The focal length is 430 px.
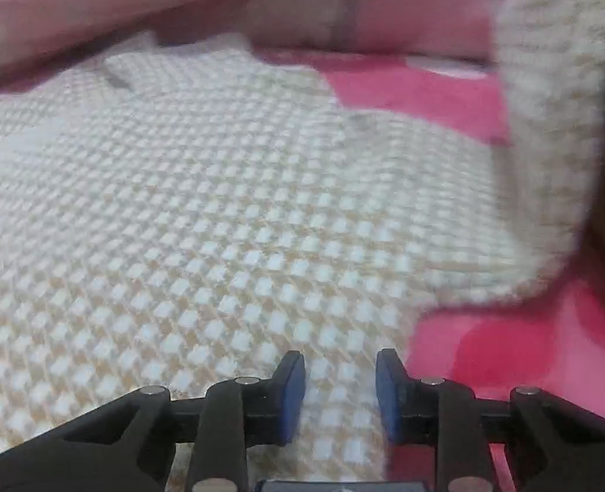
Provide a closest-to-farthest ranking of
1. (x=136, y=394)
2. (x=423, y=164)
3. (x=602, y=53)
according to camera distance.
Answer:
(x=136, y=394) → (x=602, y=53) → (x=423, y=164)

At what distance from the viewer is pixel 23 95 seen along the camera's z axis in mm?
365

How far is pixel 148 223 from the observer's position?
201mm

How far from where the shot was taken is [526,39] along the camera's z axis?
7.02 inches

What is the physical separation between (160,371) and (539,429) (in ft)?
0.38

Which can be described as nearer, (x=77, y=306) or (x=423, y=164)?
(x=77, y=306)

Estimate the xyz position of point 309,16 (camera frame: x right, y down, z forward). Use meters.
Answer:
(0.003, -0.240, 0.415)

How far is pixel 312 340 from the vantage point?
0.15 m

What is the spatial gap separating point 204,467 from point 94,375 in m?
0.09

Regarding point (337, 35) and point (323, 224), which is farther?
point (337, 35)

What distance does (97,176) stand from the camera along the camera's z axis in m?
0.23

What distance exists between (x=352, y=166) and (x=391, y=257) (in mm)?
73

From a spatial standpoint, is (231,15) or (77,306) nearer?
(77,306)

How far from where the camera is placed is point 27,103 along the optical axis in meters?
0.34

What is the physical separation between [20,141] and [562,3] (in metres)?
0.37

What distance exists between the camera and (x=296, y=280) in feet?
0.58

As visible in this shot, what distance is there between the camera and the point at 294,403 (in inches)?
3.94

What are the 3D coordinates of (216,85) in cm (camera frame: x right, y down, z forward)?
(-6.7, -12.1, 31.6)

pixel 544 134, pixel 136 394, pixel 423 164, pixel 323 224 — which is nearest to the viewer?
pixel 136 394

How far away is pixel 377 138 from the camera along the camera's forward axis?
0.875 ft

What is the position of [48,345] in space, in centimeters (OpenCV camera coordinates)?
(-9.5, 3.6, 14.0)

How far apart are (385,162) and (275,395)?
18.2 cm

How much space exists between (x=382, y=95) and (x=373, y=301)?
0.820 ft
